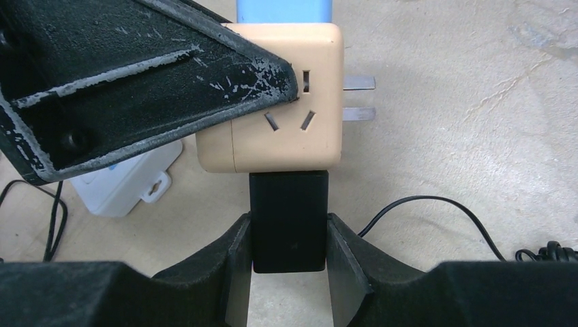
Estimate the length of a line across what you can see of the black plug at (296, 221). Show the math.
Physical size ≈ 3.2 cm
Endpoints: (252, 223), (327, 221)
Apparent size = sqrt((327 - 252)^2 + (223 - 221)^2) = 75 px
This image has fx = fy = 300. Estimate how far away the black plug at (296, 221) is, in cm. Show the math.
Distance from the camera = focal length * physical size / apparent size = 300 * 3.2 / 75 = 12.8 cm
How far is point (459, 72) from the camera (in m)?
0.189
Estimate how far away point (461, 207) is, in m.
0.169
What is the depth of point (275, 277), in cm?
19.0
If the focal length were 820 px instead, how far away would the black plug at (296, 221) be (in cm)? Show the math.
Distance from the camera = focal length * physical size / apparent size = 820 * 3.2 / 75 = 35.0 cm
